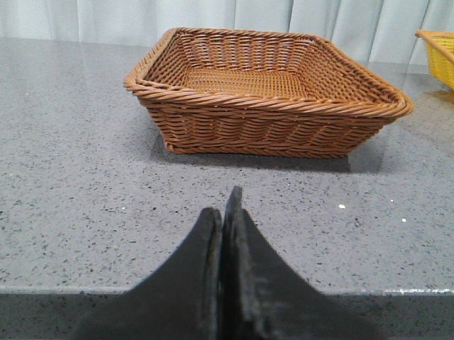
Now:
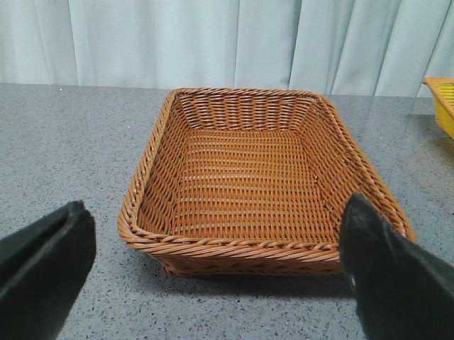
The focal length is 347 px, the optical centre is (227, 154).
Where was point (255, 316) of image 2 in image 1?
[257, 179]
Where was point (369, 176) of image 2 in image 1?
[368, 75]
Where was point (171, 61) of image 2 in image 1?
[171, 20]
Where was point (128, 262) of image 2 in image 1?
[130, 143]
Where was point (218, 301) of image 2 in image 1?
[220, 169]
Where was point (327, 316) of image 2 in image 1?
[327, 182]
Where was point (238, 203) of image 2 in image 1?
hidden
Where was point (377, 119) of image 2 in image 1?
hidden
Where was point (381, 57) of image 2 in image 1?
[375, 23]
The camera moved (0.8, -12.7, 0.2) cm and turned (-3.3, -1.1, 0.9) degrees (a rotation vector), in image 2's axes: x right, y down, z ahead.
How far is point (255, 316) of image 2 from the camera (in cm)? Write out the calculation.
Same point in image 1: (257, 179)
Lens distortion: small
Corrected for the turn = (257, 179) rotated by (3.3, 1.1, -0.9) degrees = (264, 158)
Shift in y = 158 - 316 = -158 px
Pixels from centre = 158 - 154 = 4 px
Depth = (focal length * move down - pixels from centre * move ahead) / shift = (347 * (-12.7) - 4 * 0.2) / (-158) = (-4406.9 - 0.8) / (-158) = -4407.7 / (-158) = 27.9 cm
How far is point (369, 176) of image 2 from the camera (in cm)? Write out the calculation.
Same point in image 1: (368, 75)
Lens distortion: small
Corrected for the turn = (368, 75) rotated by (3.3, 1.1, -0.9) degrees = (377, 51)
Shift in y = 51 - 176 = -125 px
Pixels from centre = 51 - 154 = -103 px
Depth = (focal length * move down - pixels from centre * move ahead) / shift = (347 * (-12.7) - (-103) * 0.2) / (-125) = (-4406.9 - (-20.6)) / (-125) = -4386.3 / (-125) = 35.1 cm
